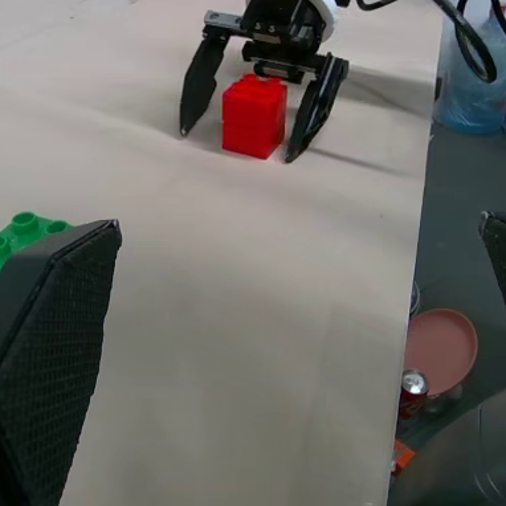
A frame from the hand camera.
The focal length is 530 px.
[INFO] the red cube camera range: 30 centimeters.
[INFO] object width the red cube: 4 centimeters.
